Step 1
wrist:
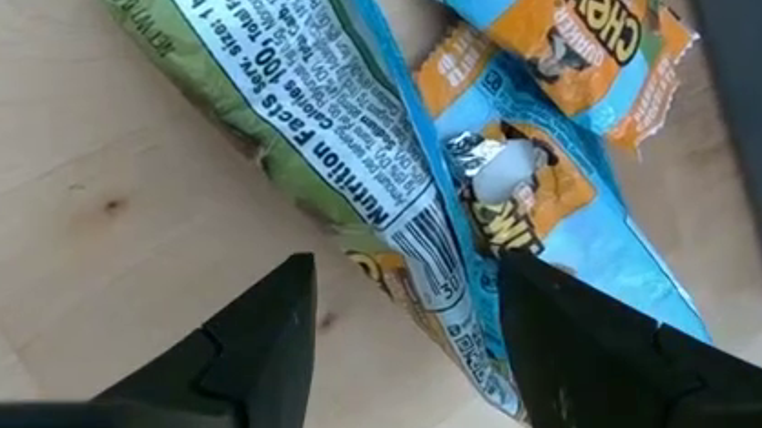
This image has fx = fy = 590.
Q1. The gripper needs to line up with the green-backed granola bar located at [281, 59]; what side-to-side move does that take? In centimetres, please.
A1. left by 2.2 centimetres

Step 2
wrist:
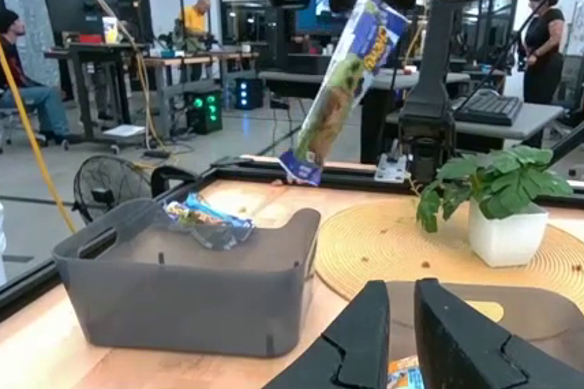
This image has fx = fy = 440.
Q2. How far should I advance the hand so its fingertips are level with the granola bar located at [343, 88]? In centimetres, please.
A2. 22.4 centimetres

